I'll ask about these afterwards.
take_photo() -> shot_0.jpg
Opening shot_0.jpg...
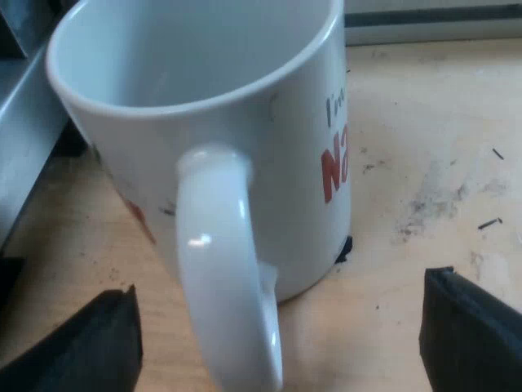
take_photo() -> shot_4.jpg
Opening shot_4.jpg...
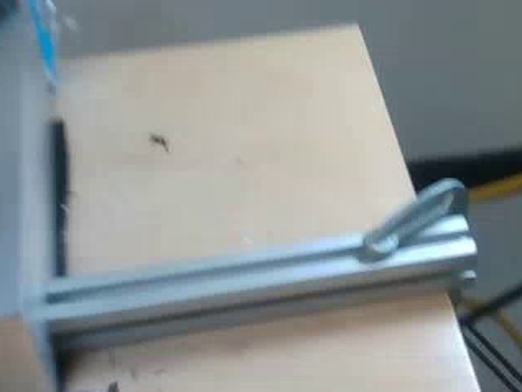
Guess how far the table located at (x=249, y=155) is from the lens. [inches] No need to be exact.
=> 27 inches
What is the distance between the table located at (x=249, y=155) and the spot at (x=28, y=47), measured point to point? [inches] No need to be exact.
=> 6 inches
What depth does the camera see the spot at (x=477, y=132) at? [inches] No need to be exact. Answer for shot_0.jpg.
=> 9 inches
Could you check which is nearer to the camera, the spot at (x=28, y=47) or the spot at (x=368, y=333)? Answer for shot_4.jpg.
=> The spot at (x=368, y=333)
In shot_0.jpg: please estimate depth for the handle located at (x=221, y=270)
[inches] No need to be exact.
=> 4 inches
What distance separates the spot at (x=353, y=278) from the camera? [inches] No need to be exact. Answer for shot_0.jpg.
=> 7 inches
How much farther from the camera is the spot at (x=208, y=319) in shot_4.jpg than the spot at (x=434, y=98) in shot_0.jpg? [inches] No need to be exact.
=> 13 inches
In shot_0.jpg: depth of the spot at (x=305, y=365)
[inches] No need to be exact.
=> 7 inches
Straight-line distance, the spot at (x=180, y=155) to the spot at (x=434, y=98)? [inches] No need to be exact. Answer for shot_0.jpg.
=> 6 inches
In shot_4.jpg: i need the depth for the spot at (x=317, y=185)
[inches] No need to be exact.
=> 26 inches
